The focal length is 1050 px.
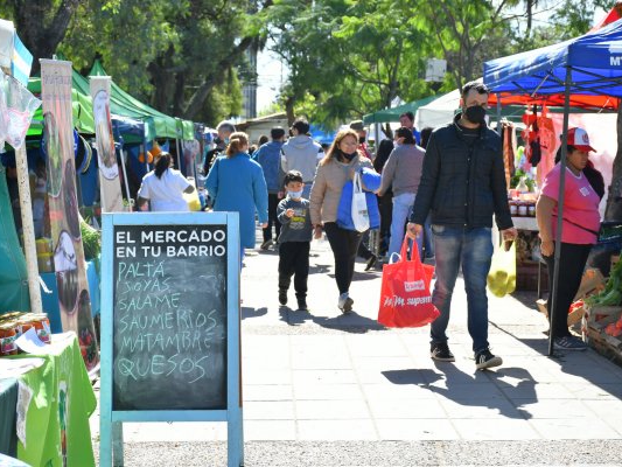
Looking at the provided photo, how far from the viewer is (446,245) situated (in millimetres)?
7625

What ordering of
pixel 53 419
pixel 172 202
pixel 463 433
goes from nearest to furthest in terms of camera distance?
pixel 53 419, pixel 463 433, pixel 172 202

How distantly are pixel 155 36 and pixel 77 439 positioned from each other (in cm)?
2053

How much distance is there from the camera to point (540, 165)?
1407 centimetres

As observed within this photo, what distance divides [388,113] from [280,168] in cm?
822

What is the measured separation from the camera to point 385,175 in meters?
13.0

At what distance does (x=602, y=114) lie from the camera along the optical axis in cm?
1449

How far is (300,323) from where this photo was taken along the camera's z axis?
9712mm

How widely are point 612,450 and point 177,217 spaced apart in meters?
2.68

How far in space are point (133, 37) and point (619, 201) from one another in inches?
568

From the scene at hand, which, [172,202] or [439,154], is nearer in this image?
[439,154]

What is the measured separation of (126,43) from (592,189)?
53.6 ft

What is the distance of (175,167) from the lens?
23182 mm

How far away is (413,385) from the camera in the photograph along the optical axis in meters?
7.23

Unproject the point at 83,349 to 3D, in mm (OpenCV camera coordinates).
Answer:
(-1607, 820, 7463)

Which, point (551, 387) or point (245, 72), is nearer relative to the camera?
point (551, 387)

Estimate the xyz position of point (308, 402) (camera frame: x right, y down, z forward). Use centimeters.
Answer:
(-1, 108, 677)

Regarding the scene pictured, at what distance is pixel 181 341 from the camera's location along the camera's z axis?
501cm

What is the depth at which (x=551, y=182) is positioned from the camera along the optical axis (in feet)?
26.9

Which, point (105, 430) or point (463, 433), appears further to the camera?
point (463, 433)

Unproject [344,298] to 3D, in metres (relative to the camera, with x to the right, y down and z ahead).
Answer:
(0.33, 0.63, 10.20)

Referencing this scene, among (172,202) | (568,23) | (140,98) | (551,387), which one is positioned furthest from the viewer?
(140,98)

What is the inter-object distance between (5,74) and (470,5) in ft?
54.1
